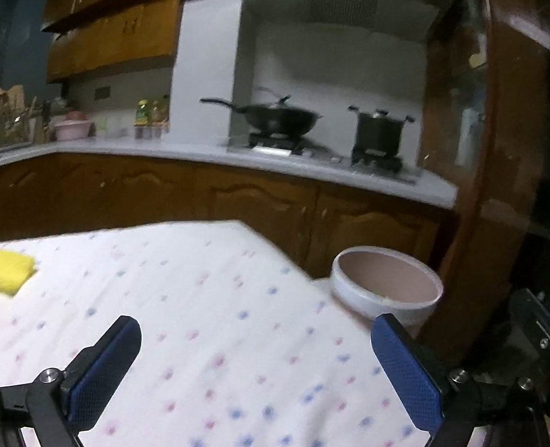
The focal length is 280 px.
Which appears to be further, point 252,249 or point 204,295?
point 252,249

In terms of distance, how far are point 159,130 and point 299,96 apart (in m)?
0.76

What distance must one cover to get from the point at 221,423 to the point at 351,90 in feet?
4.74

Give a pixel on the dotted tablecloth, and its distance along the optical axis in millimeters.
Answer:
[222, 346], 284 millimeters

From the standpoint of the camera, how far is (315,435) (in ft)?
0.62

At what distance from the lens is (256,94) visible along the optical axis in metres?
1.38

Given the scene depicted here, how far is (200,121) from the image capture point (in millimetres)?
1248

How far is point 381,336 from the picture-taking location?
3.95 inches

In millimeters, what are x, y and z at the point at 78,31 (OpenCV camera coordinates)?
(-1246, -1295, 1165)

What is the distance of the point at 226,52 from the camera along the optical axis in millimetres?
1113

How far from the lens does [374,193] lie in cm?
88.1

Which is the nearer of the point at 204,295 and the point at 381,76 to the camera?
the point at 204,295

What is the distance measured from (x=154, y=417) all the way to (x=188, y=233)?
400 millimetres

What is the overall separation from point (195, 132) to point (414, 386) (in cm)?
136.6

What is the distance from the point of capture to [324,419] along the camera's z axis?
205mm

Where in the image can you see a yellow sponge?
(2, 272)

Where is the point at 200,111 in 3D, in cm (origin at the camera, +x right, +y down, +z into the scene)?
(-34.5, -53.7, 123.1)

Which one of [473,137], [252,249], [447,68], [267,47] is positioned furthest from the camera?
[267,47]

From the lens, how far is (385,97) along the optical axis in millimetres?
1245
